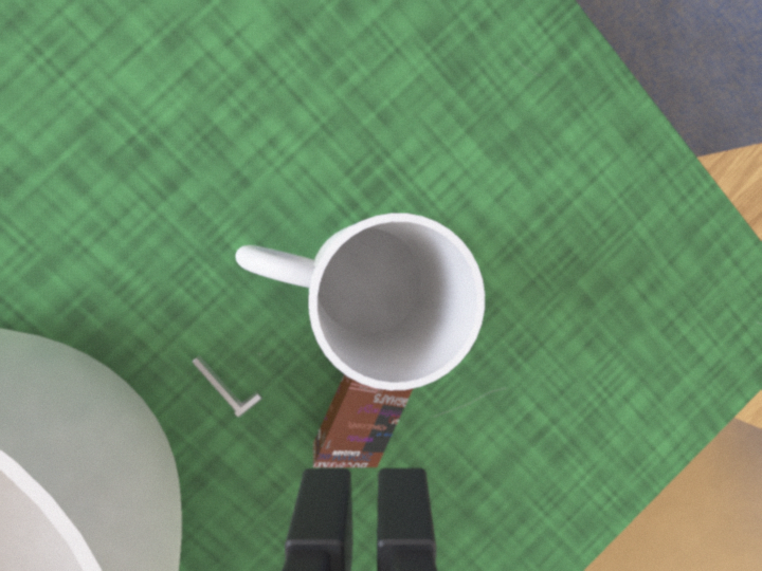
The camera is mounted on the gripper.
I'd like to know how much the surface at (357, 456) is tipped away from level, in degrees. 37 deg
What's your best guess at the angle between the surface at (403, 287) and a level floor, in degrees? 0 deg
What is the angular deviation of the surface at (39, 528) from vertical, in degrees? 90 deg
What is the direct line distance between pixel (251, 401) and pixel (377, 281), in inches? 4.2 inches
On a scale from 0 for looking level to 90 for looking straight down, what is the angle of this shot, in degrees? 81 deg
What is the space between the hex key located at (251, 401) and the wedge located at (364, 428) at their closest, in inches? 1.6 inches
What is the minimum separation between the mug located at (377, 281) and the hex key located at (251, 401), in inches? 2.4 inches
